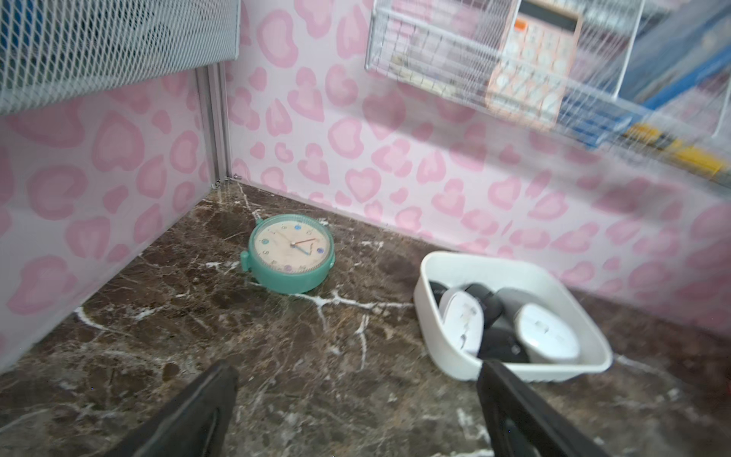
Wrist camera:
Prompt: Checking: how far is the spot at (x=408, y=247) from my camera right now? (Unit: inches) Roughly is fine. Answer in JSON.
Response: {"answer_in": 19}

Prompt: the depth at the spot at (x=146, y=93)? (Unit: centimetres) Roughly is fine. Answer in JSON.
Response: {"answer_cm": 35}

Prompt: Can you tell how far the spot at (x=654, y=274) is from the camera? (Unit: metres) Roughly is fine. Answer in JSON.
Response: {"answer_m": 0.50}

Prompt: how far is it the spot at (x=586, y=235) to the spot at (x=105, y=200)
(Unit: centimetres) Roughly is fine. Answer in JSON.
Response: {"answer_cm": 77}

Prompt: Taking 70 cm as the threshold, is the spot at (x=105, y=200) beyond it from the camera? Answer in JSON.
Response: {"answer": false}

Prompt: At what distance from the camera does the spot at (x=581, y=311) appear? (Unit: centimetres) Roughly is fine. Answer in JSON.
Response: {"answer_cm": 37}

